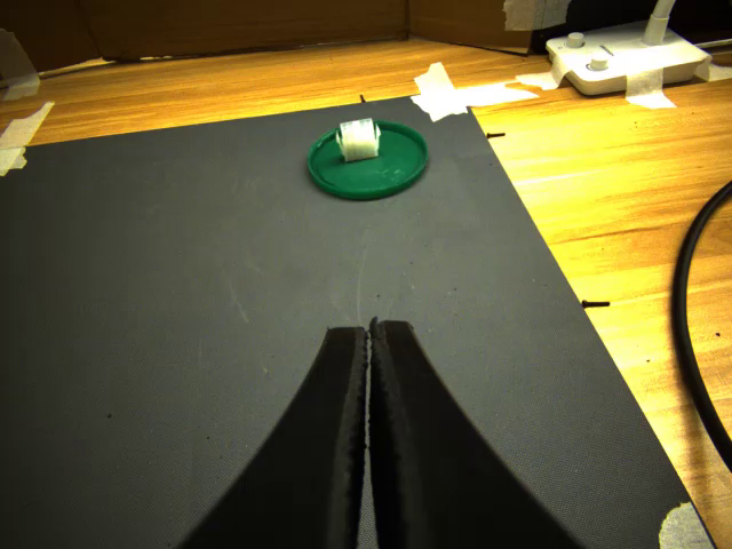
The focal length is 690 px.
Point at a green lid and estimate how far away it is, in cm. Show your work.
Location: (387, 174)
Endpoints: (310, 172), (427, 150)
Span in pixels = √((427 − 310)² + (172 − 150)²) = 119 px
Real span ≈ 7.7 cm
Depth = focal length × real span / span in pixels = 690 × 7.7 / 119 = 44.6 cm
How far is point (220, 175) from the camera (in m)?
0.441
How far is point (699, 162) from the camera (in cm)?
42.1
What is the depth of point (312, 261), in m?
0.378
